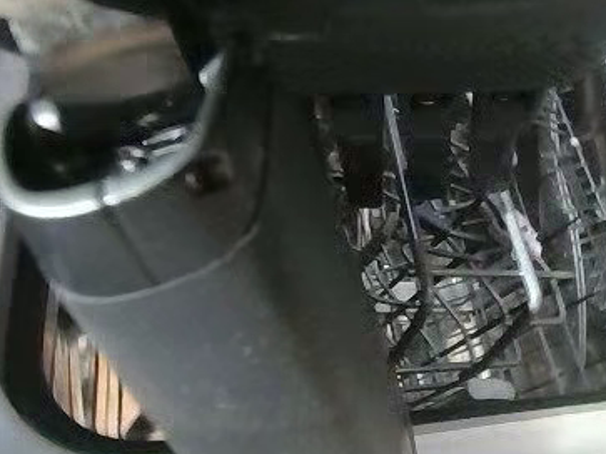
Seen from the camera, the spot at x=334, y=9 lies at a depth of 5.3 centimeters.
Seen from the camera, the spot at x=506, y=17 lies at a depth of 5.3 centimeters.
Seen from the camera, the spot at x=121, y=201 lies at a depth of 5.1 centimeters.
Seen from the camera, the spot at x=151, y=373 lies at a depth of 6.5 centimeters.
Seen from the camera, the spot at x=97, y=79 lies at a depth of 5.4 centimeters.
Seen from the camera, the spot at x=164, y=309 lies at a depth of 5.7 centimeters.
